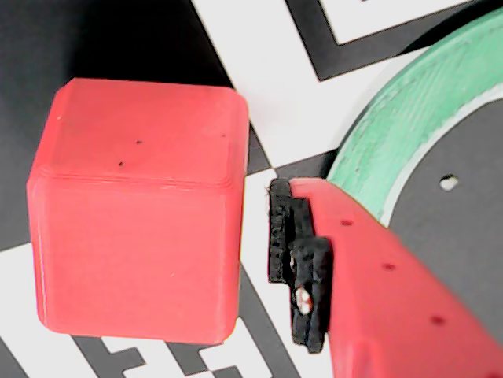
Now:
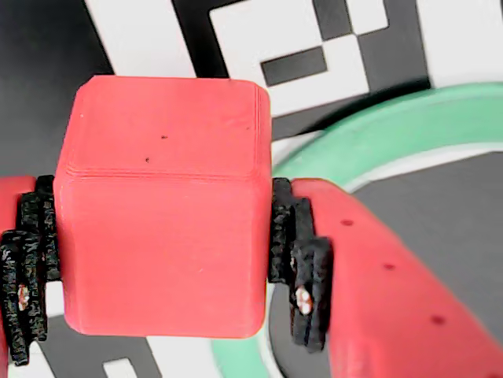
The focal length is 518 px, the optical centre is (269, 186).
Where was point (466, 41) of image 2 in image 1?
out of view
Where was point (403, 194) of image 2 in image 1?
out of view
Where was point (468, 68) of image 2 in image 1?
out of view
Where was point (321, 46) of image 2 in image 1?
out of view
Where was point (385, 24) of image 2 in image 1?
out of view
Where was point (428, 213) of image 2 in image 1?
out of view
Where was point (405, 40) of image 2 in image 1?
out of view
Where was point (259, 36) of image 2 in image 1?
out of view
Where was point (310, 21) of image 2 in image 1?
out of view
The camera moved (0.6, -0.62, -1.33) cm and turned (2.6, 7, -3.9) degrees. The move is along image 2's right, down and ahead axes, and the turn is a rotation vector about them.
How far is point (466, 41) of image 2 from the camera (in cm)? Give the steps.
Same point in image 1: out of view, so can't triangulate
Estimated depth ≈ 8.0 cm
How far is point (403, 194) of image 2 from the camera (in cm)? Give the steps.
Same point in image 1: out of view, so can't triangulate
Estimated depth ≈ 9.1 cm
